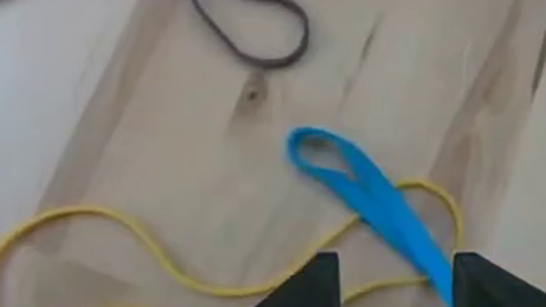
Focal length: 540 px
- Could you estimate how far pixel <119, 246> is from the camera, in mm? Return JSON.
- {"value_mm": 167}
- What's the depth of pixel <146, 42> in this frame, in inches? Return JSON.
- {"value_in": 7.2}
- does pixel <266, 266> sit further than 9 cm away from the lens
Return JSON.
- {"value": true}
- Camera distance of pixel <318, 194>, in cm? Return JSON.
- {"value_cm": 16.4}
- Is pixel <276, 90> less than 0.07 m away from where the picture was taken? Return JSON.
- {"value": false}
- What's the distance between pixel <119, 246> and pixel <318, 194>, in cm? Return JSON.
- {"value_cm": 6.1}
